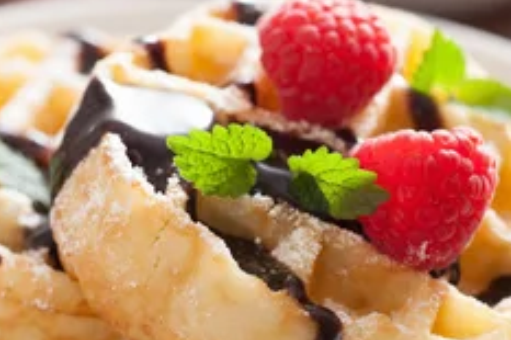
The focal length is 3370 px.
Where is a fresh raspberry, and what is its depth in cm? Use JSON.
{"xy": [428, 194], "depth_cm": 52.3}
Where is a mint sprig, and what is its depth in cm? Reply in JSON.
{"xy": [308, 172], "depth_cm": 52.9}
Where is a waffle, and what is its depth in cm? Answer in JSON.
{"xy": [299, 262], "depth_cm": 52.3}
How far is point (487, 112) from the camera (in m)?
0.565
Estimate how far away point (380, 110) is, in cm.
55.4
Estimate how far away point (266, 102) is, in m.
0.554
